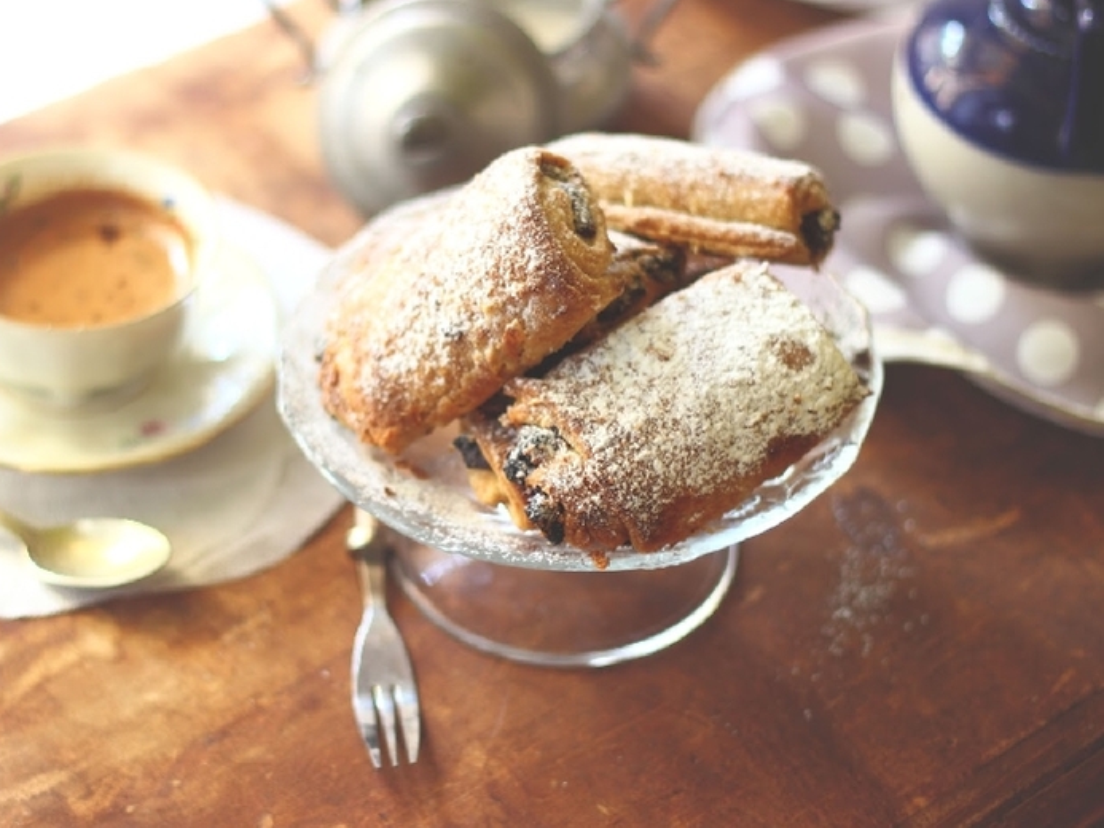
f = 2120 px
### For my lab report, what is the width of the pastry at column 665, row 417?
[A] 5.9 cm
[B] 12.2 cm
[A] 5.9 cm

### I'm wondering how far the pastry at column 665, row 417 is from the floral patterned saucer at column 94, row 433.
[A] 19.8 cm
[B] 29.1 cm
[A] 19.8 cm

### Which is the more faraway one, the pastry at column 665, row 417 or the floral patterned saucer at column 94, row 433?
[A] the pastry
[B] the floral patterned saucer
[B] the floral patterned saucer

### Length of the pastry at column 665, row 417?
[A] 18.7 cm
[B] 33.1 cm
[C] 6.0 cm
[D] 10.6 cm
[D] 10.6 cm

